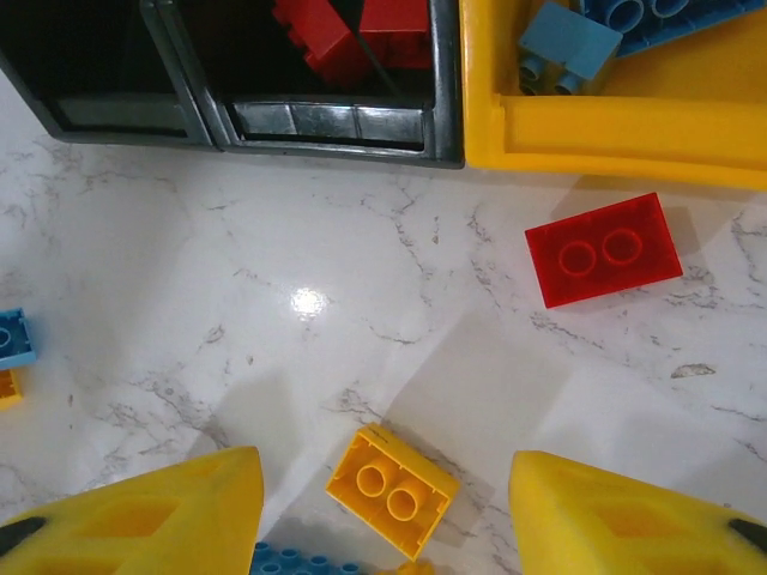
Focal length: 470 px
[request] Sideways and up-down adjustment to point the claw at the upturned yellow brick seen at (393, 489)? Say it as you would aloud.
[reply] Right zero centimetres; down nine centimetres.
[request] Which way, and how far, should the hand shift sideways to be centered on the flat red brick seen at (603, 249)? Say it as you would aloud.
[reply] Right eight centimetres.
